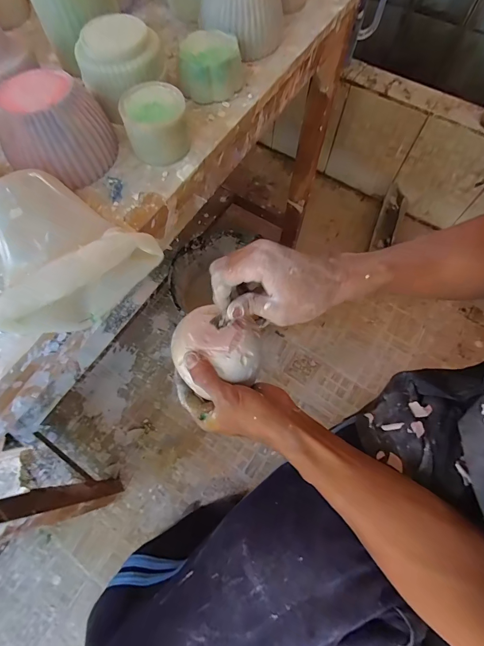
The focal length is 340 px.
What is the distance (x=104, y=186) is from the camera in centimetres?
34.6

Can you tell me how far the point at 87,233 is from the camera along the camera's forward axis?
299 millimetres

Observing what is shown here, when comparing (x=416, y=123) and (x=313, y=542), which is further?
(x=416, y=123)

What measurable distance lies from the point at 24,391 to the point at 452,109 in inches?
49.31

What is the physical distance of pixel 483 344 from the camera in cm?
106.7

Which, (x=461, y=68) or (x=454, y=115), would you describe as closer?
(x=454, y=115)

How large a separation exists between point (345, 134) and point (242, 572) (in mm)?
1208

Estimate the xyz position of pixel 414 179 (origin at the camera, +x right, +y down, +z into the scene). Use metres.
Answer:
(0.582, -0.486, 1.140)

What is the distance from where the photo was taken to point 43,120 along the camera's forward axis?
0.945 ft

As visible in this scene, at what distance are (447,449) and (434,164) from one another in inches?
40.55

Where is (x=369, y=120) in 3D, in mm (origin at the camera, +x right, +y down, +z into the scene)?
(393, -627, 1029)

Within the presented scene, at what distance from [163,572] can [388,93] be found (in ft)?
4.148

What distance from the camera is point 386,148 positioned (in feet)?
3.619

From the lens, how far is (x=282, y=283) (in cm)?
30.0

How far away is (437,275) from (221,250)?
27.78 inches

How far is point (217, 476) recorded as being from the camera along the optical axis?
0.933 metres

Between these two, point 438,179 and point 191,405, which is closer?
point 191,405

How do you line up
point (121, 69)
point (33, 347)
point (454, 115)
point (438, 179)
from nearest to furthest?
point (33, 347), point (121, 69), point (454, 115), point (438, 179)

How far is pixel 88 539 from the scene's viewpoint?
871mm

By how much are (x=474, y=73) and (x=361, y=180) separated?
1.973 ft

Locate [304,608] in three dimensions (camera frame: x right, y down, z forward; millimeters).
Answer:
(53, 245, 309)

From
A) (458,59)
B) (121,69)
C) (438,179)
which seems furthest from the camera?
(458,59)

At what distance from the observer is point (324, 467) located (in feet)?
1.090
